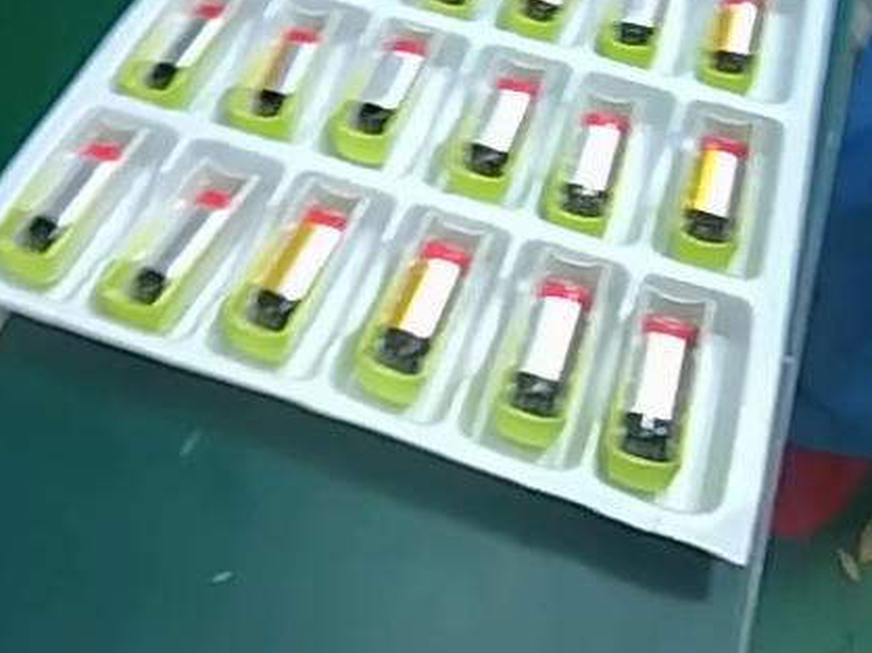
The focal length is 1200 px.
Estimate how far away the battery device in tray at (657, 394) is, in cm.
45.3
